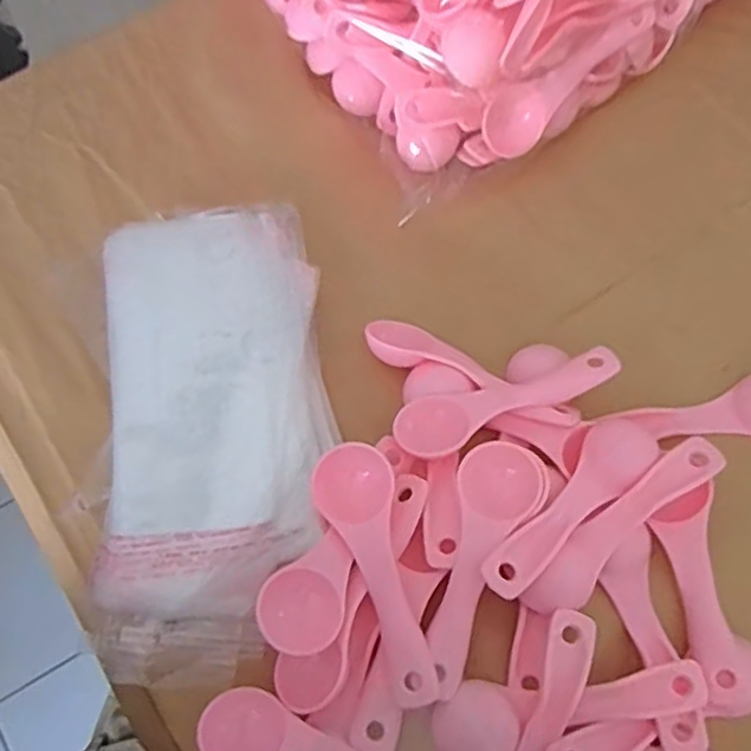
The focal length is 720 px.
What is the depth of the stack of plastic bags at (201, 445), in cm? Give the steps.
Edges: (225, 208), (210, 676)
Actual size across the view: about 22.7 cm
Size in pixels = sqrt((225 - 210)^2 + (676 - 208)^2) = 468 px
Depth = focal length * actual size / size in pixels = 720 * 22.7 / 468 = 34.9 cm
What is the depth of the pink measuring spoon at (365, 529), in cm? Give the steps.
Edges: (348, 442), (406, 708)
Actual size across the view: about 11.8 cm
Size in pixels = sqrt((406 - 348)^2 + (708 - 442)^2) = 272 px
Depth = focal length * actual size / size in pixels = 720 * 11.8 / 272 = 31.2 cm
